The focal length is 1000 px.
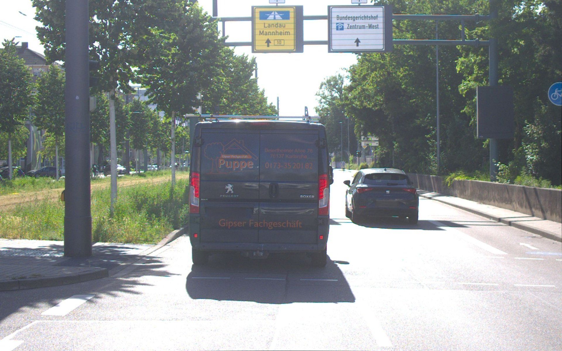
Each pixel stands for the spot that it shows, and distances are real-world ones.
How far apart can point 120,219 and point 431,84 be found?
3826 cm

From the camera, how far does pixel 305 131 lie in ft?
45.4

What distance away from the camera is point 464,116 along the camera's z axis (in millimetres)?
53865

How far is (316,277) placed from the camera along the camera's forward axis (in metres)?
13.8

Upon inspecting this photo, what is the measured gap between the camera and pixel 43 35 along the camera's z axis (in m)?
21.7

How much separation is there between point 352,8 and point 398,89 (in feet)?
106

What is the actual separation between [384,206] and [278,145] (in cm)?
1187

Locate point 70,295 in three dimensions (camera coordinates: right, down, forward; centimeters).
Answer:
(-239, 141, 1151)

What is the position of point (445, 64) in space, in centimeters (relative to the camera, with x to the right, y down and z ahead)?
(889, -570, 5368)

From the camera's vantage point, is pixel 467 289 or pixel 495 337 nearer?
pixel 495 337

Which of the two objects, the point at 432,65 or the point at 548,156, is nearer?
the point at 548,156

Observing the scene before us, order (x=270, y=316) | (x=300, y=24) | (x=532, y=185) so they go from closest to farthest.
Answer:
(x=270, y=316), (x=532, y=185), (x=300, y=24)

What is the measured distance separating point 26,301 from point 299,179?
14.1 ft

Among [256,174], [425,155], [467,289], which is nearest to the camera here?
[467,289]

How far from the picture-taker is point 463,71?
175 ft

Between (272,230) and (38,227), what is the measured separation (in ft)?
25.4

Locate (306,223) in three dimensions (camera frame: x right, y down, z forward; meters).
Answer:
(0.38, 0.71, 13.84)

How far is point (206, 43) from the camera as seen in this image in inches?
1214

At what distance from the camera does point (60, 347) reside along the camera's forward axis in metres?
8.35

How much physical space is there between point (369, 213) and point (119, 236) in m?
8.35

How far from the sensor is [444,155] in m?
56.1

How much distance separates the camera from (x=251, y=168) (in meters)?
13.8

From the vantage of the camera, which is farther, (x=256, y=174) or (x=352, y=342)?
(x=256, y=174)
